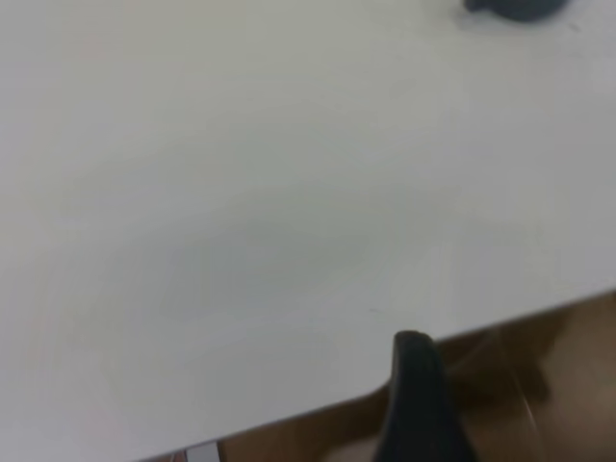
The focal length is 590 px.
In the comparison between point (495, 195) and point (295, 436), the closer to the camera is point (495, 195).
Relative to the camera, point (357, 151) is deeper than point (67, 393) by 7 centimetres.
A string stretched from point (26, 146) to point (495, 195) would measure 42 centimetres.
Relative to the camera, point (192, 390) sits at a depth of 46 centimetres.
